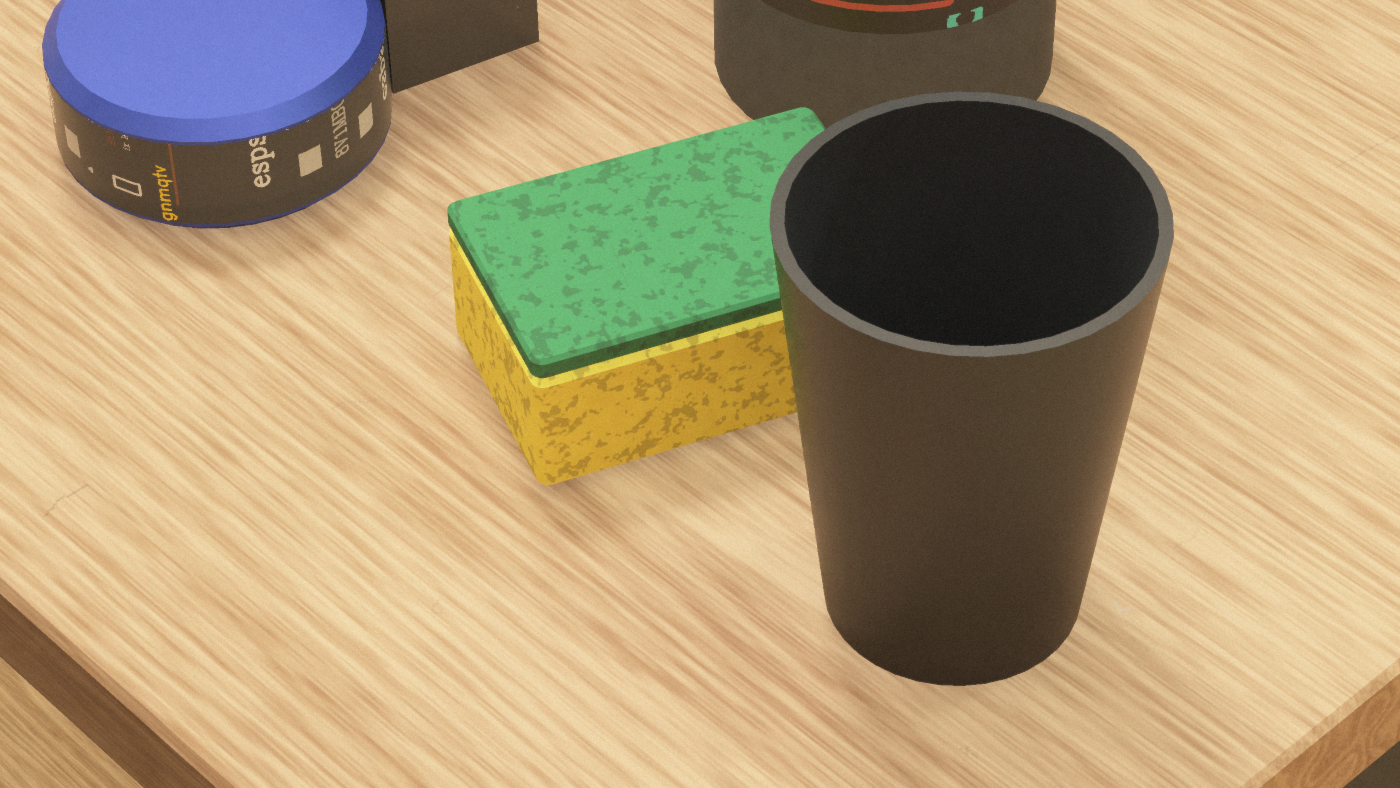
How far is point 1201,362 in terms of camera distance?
871mm

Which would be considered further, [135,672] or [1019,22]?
[1019,22]

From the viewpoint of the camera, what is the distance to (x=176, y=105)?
0.889 m

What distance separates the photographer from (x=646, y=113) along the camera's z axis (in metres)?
0.940

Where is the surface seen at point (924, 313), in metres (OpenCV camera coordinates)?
(0.049, -0.018, 0.802)

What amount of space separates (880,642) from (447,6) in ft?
0.766

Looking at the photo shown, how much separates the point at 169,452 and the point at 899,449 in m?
0.198

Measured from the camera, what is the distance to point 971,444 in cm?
73.4

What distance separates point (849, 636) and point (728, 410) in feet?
0.232

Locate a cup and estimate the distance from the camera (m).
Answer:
(960, 435), 0.732 m

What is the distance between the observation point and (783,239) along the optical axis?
0.739m

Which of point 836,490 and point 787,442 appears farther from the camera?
point 787,442

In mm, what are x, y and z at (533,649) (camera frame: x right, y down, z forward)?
(-36, 56, 807)

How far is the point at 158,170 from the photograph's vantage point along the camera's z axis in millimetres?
893

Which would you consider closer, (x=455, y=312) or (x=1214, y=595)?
(x=1214, y=595)

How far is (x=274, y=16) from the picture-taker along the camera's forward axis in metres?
0.914

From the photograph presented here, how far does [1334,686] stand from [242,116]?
0.294m

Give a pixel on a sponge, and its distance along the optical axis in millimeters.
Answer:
(631, 298), 829 millimeters

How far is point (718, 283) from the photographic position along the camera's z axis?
2.730 feet
